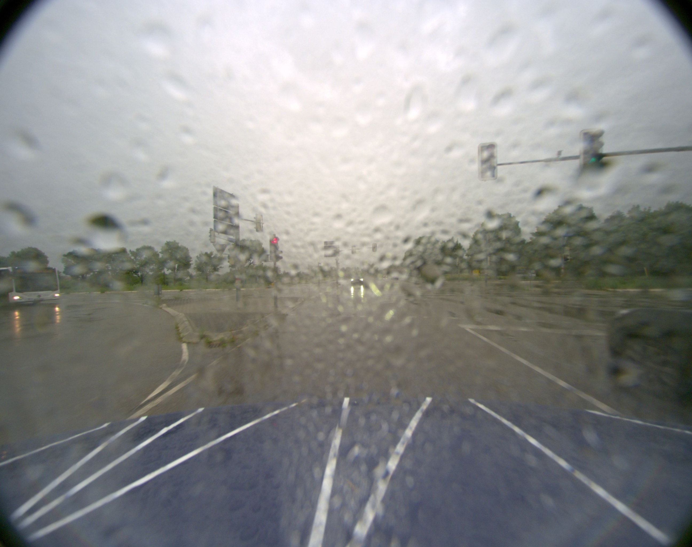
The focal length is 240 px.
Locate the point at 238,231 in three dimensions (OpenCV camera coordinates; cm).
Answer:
(-674, -276, 1508)

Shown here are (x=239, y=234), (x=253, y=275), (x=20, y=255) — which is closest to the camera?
(x=239, y=234)

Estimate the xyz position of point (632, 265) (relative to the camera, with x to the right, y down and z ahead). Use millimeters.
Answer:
(46443, -1828, 39554)

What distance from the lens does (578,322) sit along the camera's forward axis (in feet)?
25.5

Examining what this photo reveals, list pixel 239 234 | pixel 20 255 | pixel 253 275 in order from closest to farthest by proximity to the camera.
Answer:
pixel 239 234, pixel 253 275, pixel 20 255

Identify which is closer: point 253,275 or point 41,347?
point 41,347

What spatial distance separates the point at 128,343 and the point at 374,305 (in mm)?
9286

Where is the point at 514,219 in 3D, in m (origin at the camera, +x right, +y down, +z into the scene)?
(29.25, -10.00, 42.58)

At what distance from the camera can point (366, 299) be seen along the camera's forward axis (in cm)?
1486

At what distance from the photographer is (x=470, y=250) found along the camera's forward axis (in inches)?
1812

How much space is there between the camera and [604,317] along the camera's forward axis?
27.5 feet

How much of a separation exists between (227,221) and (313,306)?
306 inches

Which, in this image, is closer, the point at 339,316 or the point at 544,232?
the point at 339,316

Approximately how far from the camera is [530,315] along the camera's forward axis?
924 cm

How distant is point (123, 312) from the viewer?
12946 mm

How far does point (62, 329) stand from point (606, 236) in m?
59.7

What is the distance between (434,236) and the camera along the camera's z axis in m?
62.9

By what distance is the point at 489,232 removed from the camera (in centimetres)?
4351

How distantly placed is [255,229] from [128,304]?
10185 millimetres

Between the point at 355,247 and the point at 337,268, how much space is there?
4.46 meters

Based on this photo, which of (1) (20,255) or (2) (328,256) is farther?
(1) (20,255)

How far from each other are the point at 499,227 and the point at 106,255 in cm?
8049

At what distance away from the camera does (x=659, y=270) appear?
35.9m
